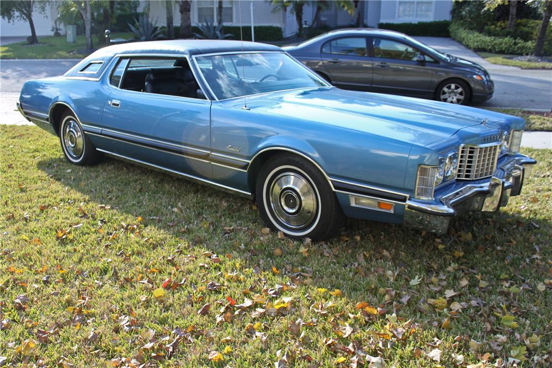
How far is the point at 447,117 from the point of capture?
3926mm

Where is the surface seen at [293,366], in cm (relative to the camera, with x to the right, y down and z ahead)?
(10, 100, 268)

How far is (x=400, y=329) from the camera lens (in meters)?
2.90

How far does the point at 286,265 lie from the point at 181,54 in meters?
2.39

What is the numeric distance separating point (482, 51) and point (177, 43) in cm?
1867

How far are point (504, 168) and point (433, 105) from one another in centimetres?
85

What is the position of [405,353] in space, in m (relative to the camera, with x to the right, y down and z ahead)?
(0.72, 0.94, 2.72)

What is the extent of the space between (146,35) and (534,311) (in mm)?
20509

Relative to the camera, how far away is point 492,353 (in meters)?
2.71

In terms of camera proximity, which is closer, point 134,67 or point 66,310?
point 66,310

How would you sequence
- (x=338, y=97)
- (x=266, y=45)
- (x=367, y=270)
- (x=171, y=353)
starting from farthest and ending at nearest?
(x=266, y=45)
(x=338, y=97)
(x=367, y=270)
(x=171, y=353)

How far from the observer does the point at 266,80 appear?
486 cm

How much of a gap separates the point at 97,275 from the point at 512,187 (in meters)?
3.26

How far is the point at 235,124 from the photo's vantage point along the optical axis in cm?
416

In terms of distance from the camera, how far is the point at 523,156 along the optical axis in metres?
4.20

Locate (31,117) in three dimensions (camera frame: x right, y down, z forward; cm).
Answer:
(-324, -88, 650)

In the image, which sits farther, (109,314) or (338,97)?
(338,97)

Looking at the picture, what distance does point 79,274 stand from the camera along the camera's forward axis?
363 cm

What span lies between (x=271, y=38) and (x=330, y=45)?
17.1 metres

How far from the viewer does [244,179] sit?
422 centimetres

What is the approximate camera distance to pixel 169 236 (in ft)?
13.8

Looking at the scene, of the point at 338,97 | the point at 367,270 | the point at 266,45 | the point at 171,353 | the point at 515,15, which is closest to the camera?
the point at 171,353

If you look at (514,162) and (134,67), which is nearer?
(514,162)
